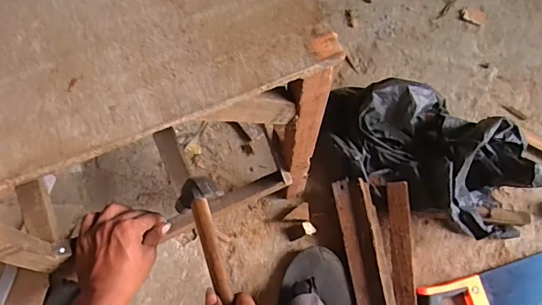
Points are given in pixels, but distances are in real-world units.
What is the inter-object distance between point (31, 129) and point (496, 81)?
792 millimetres

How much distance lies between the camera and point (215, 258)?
47.4 cm

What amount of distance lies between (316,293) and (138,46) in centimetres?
43.9

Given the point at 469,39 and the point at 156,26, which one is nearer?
the point at 156,26

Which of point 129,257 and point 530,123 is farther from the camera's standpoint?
point 530,123

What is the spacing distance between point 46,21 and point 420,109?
0.56 meters

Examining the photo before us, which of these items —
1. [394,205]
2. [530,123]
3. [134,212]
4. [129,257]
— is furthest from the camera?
[530,123]

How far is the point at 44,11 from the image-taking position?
0.33 metres

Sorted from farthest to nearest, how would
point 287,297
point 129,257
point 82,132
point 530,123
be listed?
point 530,123 → point 287,297 → point 129,257 → point 82,132

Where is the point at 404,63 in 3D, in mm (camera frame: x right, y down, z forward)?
(248, -164, 813)

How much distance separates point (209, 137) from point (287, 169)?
231 millimetres

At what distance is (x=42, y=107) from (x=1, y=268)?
1.565 ft

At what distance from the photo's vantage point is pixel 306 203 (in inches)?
27.04

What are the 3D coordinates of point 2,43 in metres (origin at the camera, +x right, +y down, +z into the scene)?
(-0.193, -0.078, 0.310)

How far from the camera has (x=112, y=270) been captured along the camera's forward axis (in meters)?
0.45

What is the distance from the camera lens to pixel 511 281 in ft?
2.17

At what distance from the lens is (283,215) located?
0.69m

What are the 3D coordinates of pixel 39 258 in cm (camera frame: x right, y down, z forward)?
(-24.1, 11.0, 43.9)

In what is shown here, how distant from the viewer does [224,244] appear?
2.240ft

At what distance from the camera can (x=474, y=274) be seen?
0.66m

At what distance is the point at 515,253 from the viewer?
0.69 metres

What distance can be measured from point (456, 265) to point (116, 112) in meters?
0.59

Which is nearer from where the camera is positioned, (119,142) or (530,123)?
(119,142)
